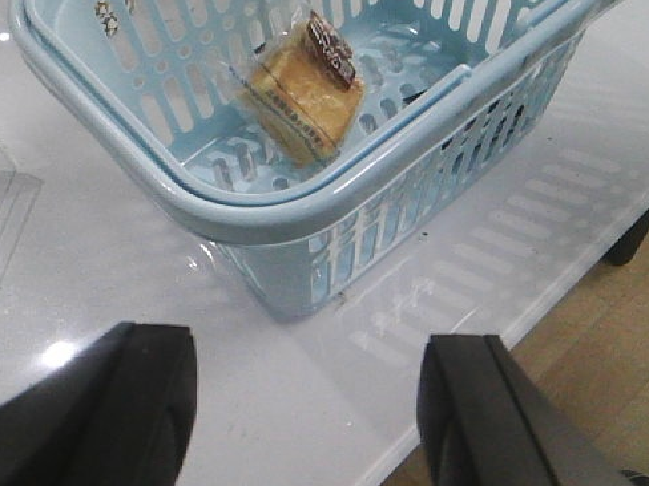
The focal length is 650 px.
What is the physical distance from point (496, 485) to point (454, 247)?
1.266ft

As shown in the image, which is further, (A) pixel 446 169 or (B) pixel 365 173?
(A) pixel 446 169

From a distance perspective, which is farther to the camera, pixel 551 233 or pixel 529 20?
pixel 551 233

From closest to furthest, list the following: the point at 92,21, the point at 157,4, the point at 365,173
the point at 365,173
the point at 92,21
the point at 157,4

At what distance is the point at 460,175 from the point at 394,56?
0.148 meters

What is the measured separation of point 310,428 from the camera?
0.403 m

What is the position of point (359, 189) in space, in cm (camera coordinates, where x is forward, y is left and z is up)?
(26.6, -1.4, 2.2)

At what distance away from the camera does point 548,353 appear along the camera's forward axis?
121.5 cm

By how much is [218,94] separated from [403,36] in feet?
0.561

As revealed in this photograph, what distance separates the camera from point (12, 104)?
0.545m

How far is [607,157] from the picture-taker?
484 mm

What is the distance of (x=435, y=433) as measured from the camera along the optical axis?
0.333 ft

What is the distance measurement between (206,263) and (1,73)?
0.906 feet

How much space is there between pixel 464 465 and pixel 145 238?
417 millimetres

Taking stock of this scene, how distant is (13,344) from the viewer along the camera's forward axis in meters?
0.440

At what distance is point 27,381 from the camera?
0.427 metres

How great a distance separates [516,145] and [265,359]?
0.803 ft

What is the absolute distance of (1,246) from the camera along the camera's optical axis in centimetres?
47.8

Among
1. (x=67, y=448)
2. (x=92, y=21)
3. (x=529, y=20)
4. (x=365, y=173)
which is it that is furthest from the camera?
(x=92, y=21)

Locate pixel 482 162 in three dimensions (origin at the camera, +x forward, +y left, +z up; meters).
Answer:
(0.452, -0.109, 0.056)

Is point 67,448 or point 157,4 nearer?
point 67,448

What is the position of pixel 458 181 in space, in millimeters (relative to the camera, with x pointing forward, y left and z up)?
(444, -91, 42)

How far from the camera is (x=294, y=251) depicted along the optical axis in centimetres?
32.3
